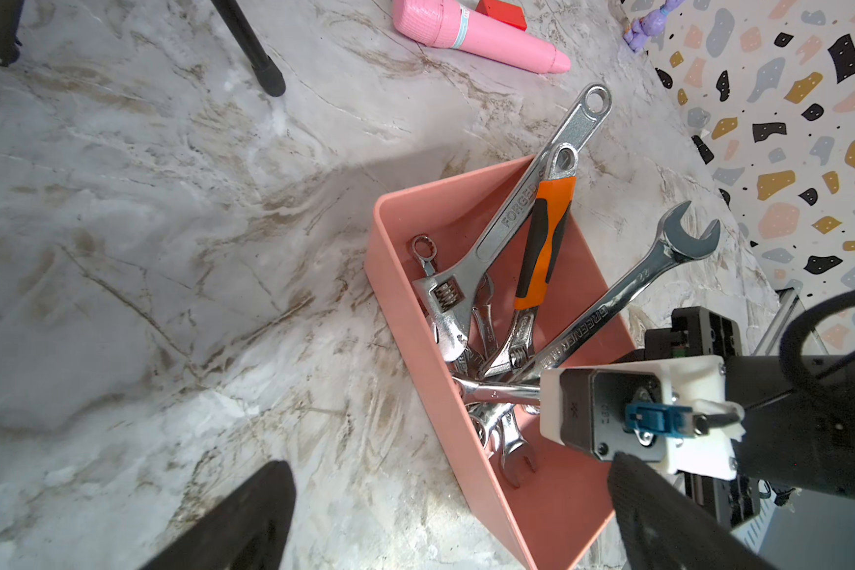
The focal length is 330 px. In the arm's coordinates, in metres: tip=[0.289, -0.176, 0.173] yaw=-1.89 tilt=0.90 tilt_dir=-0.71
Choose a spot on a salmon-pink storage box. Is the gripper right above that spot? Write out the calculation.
Salmon-pink storage box: at (547, 517)
Spot straight below the gripper: (355, 435)
Error right in the image ≈ 0.131 m
Error up in the image ≈ -0.053 m
Image right, in the arm's axes = (cos(yaw), sin(yaw)) = (cos(-1.89), sin(-1.89)) = (-0.314, -0.949)
Image up, in the arm's axes = (-sin(yaw), cos(yaw)) = (0.949, -0.314)
Move = error right × image right + error up × image up = 0.131 × (-0.314, -0.949) + (-0.053) × (0.949, -0.314) = (-0.091, -0.108) m
New position = tip + move = (0.289, -0.176) + (-0.091, -0.108) = (0.198, -0.284) m
Length of the move = √((-0.091)² + (-0.108)²) = 0.141 m
Lined up (within 0.02 m)? 0.141 ≥ 0.02, so no
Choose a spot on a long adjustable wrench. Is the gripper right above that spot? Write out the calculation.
Long adjustable wrench: at (446, 290)
Spot straight below the gripper: (355, 435)
Error right in the image ≈ 0.053 m
Error up in the image ≈ 0.095 m
Image right, in the arm's axes = (cos(yaw), sin(yaw)) = (cos(-1.89), sin(-1.89)) = (-0.314, -0.949)
Image up, in the arm's axes = (-sin(yaw), cos(yaw)) = (0.949, -0.314)
Move = error right × image right + error up × image up = 0.053 × (-0.314, -0.949) + 0.095 × (0.949, -0.314) = (0.074, -0.080) m
New position = tip + move = (0.289, -0.176) + (0.074, -0.080) = (0.363, -0.256) m
Length of the move = √(0.074² + (-0.080)²) = 0.109 m
Lined up (within 0.02 m)? 0.109 ≥ 0.02, so no
